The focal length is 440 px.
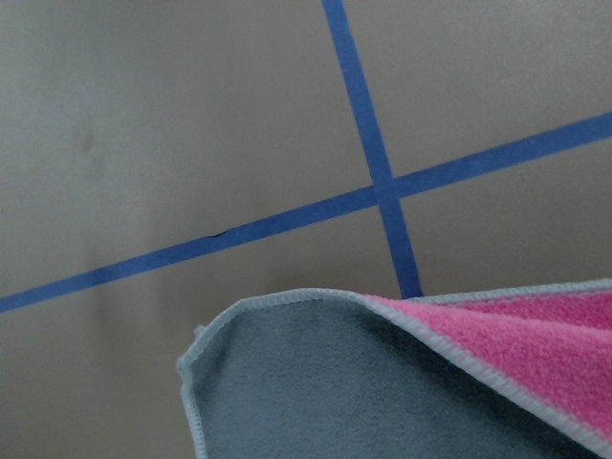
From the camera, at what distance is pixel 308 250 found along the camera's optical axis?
0.726 feet

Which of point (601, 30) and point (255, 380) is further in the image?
point (255, 380)

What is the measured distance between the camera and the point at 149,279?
257 millimetres

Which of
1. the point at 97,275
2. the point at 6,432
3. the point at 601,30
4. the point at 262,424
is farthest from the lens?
the point at 6,432

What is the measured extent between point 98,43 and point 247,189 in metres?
0.152

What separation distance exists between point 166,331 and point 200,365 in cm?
3.2

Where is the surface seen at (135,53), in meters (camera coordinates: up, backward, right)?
(0.109, -0.274, -0.106)

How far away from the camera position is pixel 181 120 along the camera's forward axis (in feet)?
0.843

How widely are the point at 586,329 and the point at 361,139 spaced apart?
0.406 ft

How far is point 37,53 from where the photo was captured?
309 mm

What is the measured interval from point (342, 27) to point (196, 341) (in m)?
0.180

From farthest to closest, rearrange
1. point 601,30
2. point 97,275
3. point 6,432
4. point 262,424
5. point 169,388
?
point 6,432 > point 97,275 > point 169,388 > point 262,424 > point 601,30

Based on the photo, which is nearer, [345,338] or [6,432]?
[345,338]

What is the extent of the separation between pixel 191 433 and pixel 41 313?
136 mm

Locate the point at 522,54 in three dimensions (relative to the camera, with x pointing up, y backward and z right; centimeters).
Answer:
(7.5, -19.1, 9.4)

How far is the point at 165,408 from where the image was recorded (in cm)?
24.6

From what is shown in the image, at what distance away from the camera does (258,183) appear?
23.5 centimetres

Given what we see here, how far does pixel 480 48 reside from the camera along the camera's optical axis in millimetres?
198

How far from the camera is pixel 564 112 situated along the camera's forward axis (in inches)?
7.21

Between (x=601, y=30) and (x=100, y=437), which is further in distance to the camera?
(x=100, y=437)

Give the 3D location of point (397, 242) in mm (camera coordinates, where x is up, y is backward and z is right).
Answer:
(-7, -205, 42)

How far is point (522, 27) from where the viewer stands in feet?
0.629
